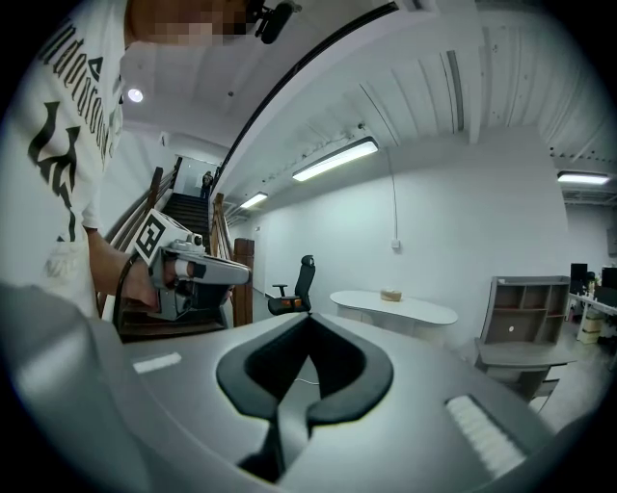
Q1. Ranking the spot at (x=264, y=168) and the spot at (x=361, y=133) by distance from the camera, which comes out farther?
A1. I think the spot at (x=264, y=168).

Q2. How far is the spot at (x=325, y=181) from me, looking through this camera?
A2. Estimated at 2.38 m.

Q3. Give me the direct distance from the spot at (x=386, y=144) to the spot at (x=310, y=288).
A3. About 2.47 m, straight-line.

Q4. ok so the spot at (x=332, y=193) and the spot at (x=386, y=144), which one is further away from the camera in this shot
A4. The more distant is the spot at (x=332, y=193).

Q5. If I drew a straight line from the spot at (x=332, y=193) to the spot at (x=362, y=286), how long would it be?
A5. Roughly 1.50 m.

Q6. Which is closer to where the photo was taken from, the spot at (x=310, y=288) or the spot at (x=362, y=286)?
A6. Closer: the spot at (x=362, y=286)

